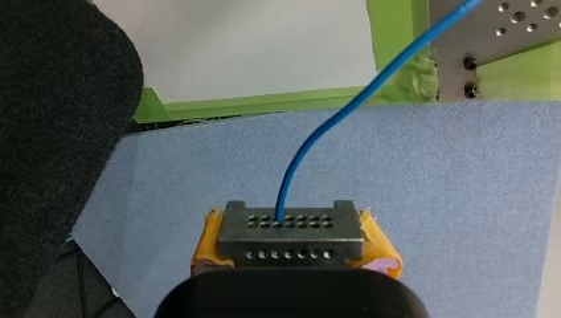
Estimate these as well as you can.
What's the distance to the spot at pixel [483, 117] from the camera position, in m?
Approx. 0.402 m.
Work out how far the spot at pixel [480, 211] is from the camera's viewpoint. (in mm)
Approx. 476 mm.
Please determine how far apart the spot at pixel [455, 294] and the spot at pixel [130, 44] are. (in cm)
Approx. 53.5 cm.
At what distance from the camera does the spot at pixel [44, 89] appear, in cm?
Approx. 35.0 cm.
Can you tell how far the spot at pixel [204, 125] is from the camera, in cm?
Approx. 45.3 cm.
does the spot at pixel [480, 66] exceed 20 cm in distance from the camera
Yes.
